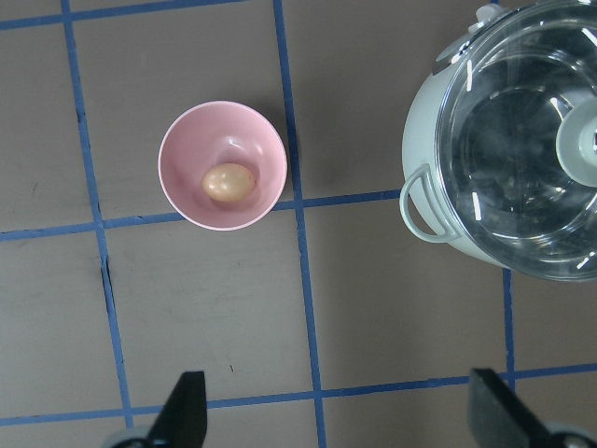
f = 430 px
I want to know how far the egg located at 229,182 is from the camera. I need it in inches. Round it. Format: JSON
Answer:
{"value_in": 19}
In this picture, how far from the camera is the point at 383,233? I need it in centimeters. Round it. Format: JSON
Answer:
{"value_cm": 51}
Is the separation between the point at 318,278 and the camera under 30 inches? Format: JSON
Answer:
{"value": true}
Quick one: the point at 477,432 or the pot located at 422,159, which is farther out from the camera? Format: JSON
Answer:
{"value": "pot located at 422,159"}
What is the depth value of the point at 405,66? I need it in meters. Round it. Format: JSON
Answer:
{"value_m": 0.49}
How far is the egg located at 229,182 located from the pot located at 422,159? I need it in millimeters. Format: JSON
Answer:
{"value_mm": 205}
